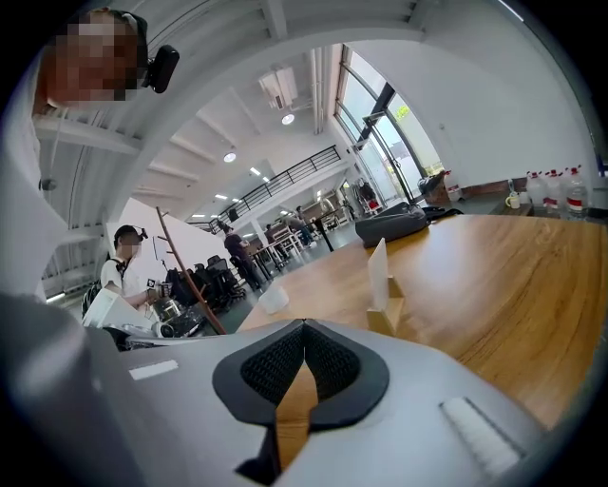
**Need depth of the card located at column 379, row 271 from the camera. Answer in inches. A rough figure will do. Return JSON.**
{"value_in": 8}

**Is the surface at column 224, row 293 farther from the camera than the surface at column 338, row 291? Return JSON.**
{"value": true}

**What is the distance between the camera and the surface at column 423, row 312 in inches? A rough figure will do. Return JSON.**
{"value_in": 8}

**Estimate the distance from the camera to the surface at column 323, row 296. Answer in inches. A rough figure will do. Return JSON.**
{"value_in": 17}

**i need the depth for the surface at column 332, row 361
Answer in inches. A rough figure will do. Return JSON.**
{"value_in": 3}

